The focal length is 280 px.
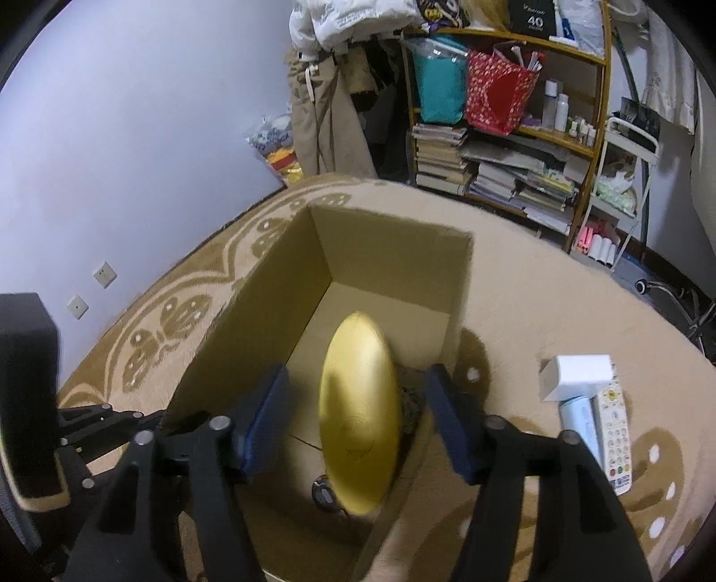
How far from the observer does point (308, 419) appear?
222 mm

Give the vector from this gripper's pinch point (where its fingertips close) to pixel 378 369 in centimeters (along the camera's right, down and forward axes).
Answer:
(1.3, 0.9, 4.2)

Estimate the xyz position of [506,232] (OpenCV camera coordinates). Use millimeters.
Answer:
(212, -93, 341)

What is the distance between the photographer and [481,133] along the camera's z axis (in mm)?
789

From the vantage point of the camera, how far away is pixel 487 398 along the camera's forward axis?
0.212 metres

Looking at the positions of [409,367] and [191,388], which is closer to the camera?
[191,388]

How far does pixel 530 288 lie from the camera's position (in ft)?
0.907

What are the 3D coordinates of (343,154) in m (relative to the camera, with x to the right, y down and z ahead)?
(-0.052, -0.576, 1.005)

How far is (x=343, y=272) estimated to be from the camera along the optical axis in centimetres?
28.5

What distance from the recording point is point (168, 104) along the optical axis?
661mm

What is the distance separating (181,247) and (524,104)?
1.378m

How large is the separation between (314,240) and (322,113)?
2.916ft

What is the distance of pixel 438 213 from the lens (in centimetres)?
38.6

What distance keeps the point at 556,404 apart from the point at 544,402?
14 mm

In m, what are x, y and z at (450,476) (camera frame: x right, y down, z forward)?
(0.076, 0.143, 0.179)

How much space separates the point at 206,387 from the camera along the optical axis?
0.161 meters

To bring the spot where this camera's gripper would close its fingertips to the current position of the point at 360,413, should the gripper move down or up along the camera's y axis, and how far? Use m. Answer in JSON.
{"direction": "down", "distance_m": 0.038}

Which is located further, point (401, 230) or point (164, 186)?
point (164, 186)

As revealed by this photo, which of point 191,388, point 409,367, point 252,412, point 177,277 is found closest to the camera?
point 252,412

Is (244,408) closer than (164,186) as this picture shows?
Yes

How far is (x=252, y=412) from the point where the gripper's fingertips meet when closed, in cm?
6.0

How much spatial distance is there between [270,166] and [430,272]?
106.5 cm

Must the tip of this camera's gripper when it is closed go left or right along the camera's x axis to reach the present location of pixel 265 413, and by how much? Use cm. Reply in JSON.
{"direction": "left", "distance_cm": 3.2}

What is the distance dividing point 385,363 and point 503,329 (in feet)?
0.496

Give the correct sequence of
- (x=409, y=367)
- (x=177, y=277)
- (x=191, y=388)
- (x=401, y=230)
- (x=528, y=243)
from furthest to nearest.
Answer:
1. (x=177, y=277)
2. (x=528, y=243)
3. (x=409, y=367)
4. (x=401, y=230)
5. (x=191, y=388)

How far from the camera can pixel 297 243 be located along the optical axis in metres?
0.225

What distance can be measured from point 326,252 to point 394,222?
0.090m
